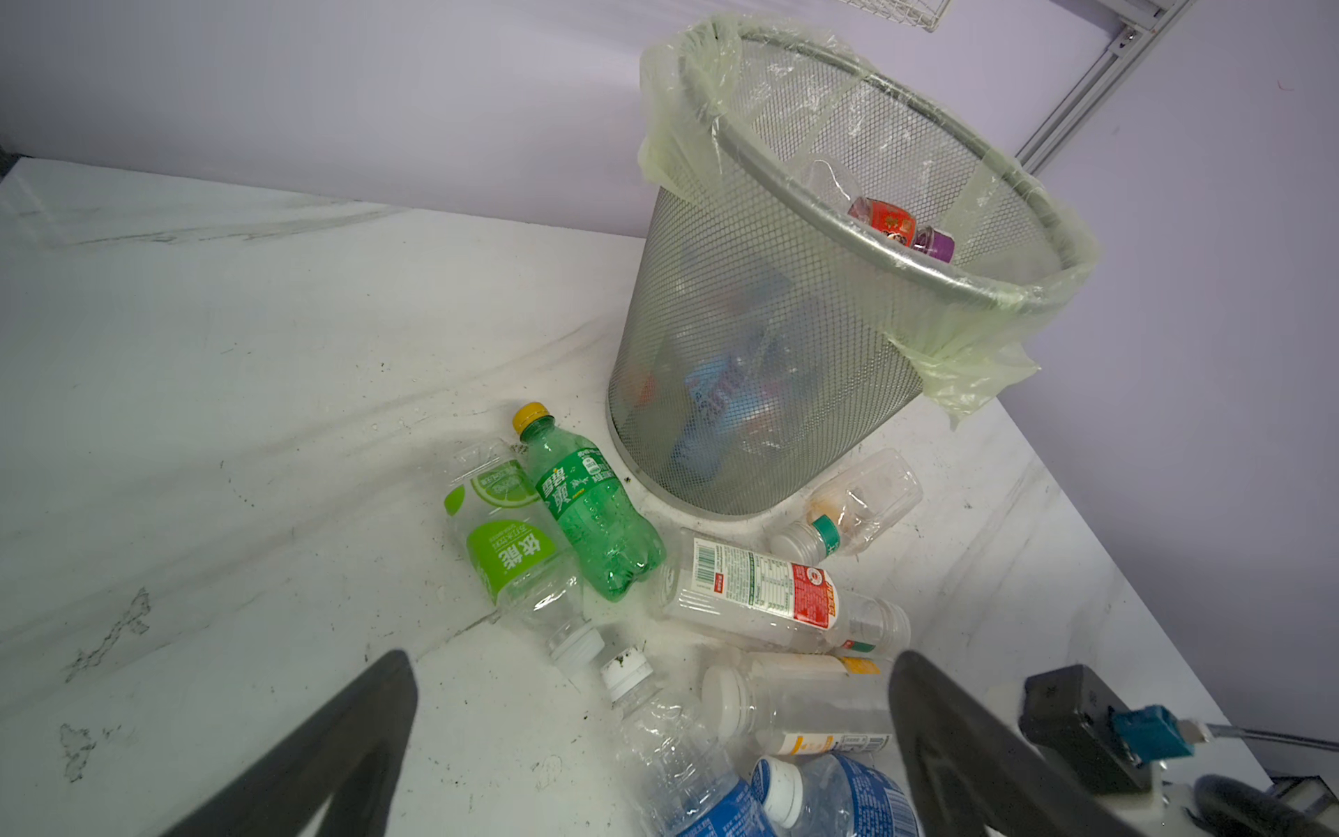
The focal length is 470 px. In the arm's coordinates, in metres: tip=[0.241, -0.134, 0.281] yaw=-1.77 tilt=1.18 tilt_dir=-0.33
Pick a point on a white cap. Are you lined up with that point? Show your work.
White cap: at (625, 669)
Going straight down, the gripper lands at: (518, 787)
Gap right in the image ≈ 0.054 m
Gap up in the image ≈ 0.056 m
Image right, in the arm's axes = (cos(yaw), sin(yaw)) = (cos(-1.77), sin(-1.77)) = (-0.198, -0.980)
Image up, in the arm's axes = (-sin(yaw), cos(yaw)) = (0.980, -0.198)
Move = gap right × image right + gap up × image up = 0.054 × (-0.198, -0.980) + 0.056 × (0.980, -0.198) = (0.044, -0.064) m
New position = tip + move = (0.241, -0.134) + (0.044, -0.064) = (0.285, -0.198) m
Length of the move = √(0.044² + (-0.064)²) = 0.078 m
Lined up (within 0.02 m)? 0.078 ≥ 0.02, so no
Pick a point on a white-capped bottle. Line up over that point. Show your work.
White-capped bottle: at (806, 704)
Going straight down, the gripper lands at: (518, 787)
Gap right in the image ≈ 0.179 m
Gap up in the image ≈ 0.040 m
Image right, in the arm's axes = (cos(yaw), sin(yaw)) = (cos(-1.77), sin(-1.77)) = (-0.198, -0.980)
Image up, in the arm's axes = (-sin(yaw), cos(yaw)) = (0.980, -0.198)
Move = gap right × image right + gap up × image up = 0.179 × (-0.198, -0.980) + 0.040 × (0.980, -0.198) = (0.004, -0.183) m
New position = tip + move = (0.241, -0.134) + (0.004, -0.183) = (0.245, -0.317) m
Length of the move = √(0.004² + (-0.183)²) = 0.183 m
Lined up to begin with (within 0.02 m)? 0.183 ≥ 0.02, so no
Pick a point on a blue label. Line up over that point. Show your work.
Blue label: at (890, 812)
Going straight down, the gripper lands at: (518, 787)
Gap right in the image ≈ 0.219 m
Gap up in the image ≈ -0.014 m
Image right, in the arm's axes = (cos(yaw), sin(yaw)) = (cos(-1.77), sin(-1.77)) = (-0.198, -0.980)
Image up, in the arm's axes = (-sin(yaw), cos(yaw)) = (0.980, -0.198)
Move = gap right × image right + gap up × image up = 0.219 × (-0.198, -0.980) + (-0.014) × (0.980, -0.198) = (-0.057, -0.212) m
New position = tip + move = (0.241, -0.134) + (-0.057, -0.212) = (0.184, -0.346) m
Length of the move = √((-0.057)² + (-0.212)²) = 0.220 m
Lined up to begin with (within 0.02 m)? 0.220 ≥ 0.02, so no
